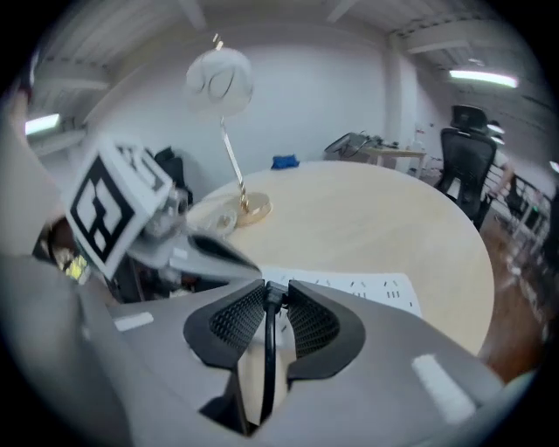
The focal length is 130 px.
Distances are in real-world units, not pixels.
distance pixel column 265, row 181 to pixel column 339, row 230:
429 mm.
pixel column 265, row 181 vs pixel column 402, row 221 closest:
Pixel column 402, row 221.
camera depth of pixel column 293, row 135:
1512 mm.
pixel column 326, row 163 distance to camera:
720 mm.
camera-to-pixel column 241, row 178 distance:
289 mm.
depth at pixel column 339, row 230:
254 mm.
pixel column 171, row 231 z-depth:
102 mm.
